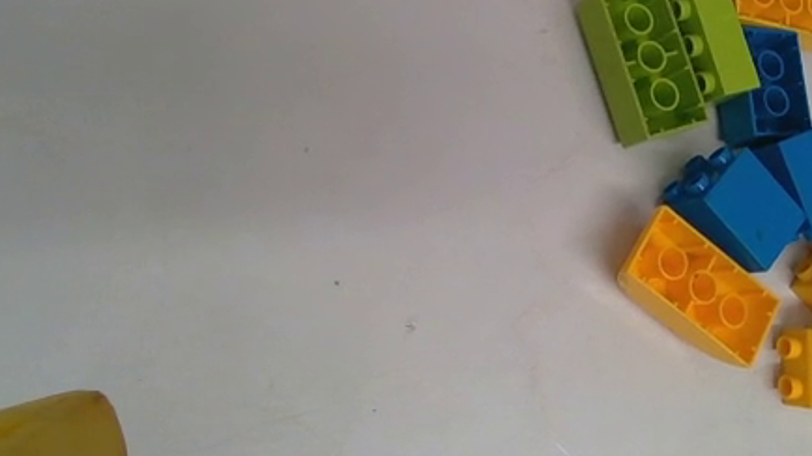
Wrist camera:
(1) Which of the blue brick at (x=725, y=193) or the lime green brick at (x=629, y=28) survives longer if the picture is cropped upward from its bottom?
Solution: The lime green brick.
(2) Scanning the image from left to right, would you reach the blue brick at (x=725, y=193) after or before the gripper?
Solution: After.
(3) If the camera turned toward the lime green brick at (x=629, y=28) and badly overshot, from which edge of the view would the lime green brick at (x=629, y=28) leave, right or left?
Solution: Left.
